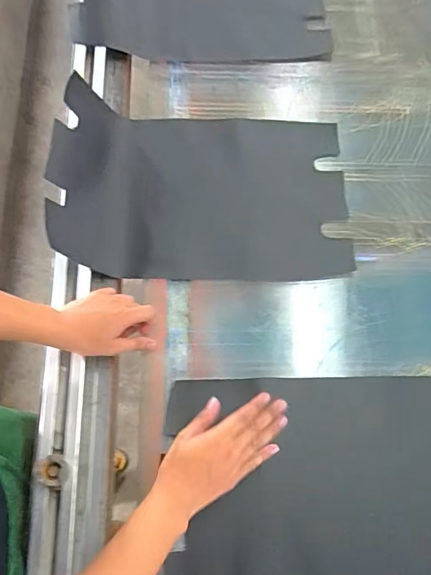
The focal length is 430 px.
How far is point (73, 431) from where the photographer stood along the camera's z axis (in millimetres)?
527

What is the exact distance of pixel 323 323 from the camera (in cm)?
66.2

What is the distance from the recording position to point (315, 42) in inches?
36.34

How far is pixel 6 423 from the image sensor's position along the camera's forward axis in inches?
23.77

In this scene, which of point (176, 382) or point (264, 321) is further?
point (264, 321)

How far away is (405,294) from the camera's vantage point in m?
0.682

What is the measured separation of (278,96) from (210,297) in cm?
42.0

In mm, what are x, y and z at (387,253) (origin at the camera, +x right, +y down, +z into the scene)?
(274, -37, 718)

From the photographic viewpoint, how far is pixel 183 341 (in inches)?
24.81

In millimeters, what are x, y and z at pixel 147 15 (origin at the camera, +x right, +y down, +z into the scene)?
(-130, -487, 970)

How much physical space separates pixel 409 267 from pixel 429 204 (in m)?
0.119

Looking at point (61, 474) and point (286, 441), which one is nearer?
point (61, 474)

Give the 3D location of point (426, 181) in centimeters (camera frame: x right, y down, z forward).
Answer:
(35.0, -15.5, 77.8)

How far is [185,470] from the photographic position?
448 mm

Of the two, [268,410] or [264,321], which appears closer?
[268,410]

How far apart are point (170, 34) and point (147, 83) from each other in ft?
0.497

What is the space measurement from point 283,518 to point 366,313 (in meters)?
0.330

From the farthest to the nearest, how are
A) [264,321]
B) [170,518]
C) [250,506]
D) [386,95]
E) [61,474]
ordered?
[386,95], [264,321], [250,506], [61,474], [170,518]

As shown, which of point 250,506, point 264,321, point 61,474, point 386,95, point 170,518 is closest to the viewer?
point 170,518

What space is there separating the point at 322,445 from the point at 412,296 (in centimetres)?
27.4

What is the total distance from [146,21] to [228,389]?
74.7cm

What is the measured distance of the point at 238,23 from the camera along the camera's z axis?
94.4cm

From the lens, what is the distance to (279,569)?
48.4 cm
